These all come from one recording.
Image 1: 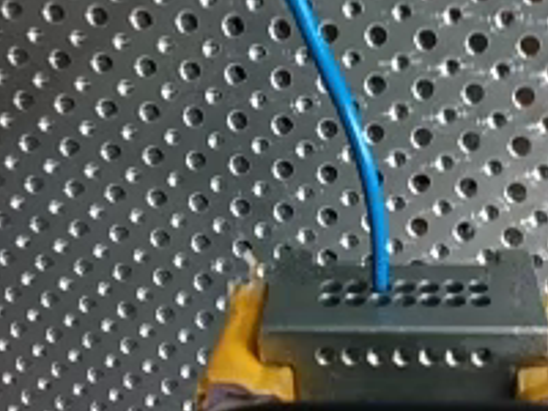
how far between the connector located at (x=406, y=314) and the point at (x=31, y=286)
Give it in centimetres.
approximately 33.1 centimetres
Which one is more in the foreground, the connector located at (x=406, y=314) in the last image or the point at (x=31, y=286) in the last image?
the connector located at (x=406, y=314) in the last image
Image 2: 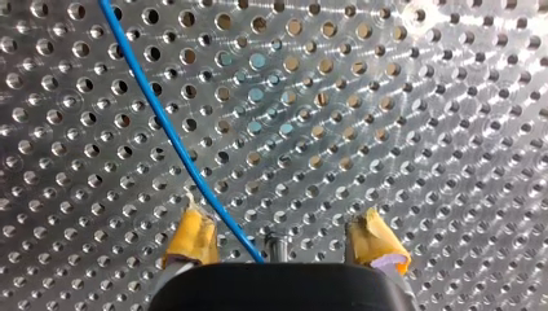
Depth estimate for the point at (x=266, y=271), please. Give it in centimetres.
approximately 9.1 centimetres
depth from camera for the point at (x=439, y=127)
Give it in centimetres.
approximately 24.6 centimetres
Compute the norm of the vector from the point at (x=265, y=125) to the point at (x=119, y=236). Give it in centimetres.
approximately 12.7 centimetres
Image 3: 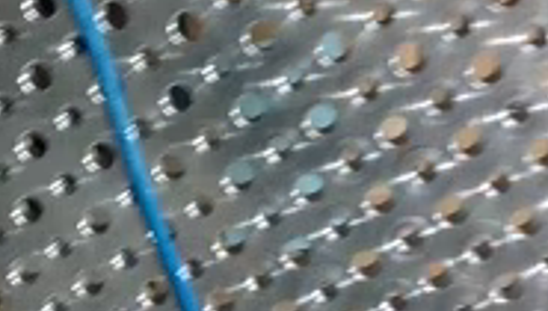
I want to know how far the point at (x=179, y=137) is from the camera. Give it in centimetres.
approximately 25.2 centimetres
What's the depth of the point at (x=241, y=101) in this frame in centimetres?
approximately 25.1 centimetres
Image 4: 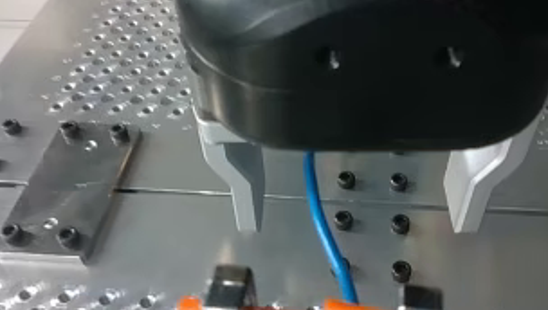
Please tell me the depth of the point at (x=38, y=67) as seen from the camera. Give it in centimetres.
approximately 41.1 centimetres
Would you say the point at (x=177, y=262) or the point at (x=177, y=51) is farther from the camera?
the point at (x=177, y=51)
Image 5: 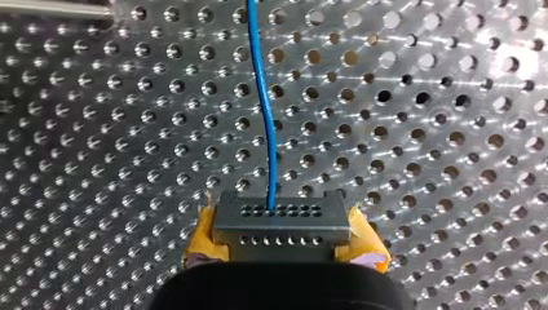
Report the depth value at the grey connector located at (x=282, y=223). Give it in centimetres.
approximately 12.6 centimetres
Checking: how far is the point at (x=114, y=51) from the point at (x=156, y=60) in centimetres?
approximately 2.8 centimetres
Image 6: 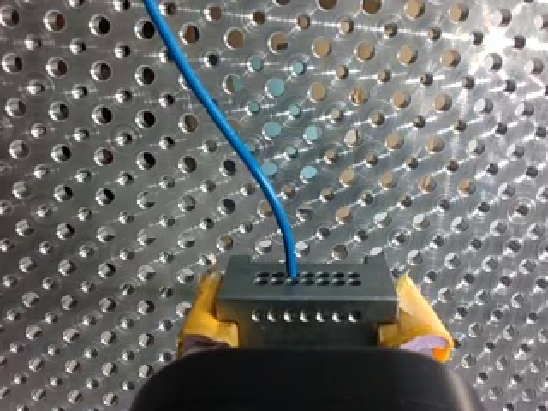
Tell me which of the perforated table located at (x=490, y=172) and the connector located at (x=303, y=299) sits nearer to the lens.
the connector
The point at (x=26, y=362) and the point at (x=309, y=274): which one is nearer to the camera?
the point at (x=309, y=274)
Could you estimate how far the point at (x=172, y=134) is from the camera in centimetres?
approximately 25.4 centimetres
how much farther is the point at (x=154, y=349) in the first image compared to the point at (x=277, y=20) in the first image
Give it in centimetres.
approximately 8.0 centimetres
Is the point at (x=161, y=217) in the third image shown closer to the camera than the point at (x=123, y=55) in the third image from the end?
yes
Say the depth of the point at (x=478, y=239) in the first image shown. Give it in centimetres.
approximately 33.9 centimetres
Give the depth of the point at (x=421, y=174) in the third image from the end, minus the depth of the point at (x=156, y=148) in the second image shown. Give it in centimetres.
6.5 centimetres
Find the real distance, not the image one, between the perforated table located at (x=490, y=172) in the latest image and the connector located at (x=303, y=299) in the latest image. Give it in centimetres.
approximately 17.0 centimetres
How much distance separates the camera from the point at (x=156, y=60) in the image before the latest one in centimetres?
approximately 23.1 centimetres
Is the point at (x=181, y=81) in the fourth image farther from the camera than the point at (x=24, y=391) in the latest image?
yes
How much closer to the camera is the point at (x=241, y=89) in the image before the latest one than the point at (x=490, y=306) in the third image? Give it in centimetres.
3.5 centimetres
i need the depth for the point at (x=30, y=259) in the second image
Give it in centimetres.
approximately 27.1 centimetres
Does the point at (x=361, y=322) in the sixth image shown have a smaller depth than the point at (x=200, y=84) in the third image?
yes
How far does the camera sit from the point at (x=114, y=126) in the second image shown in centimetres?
approximately 24.0 centimetres
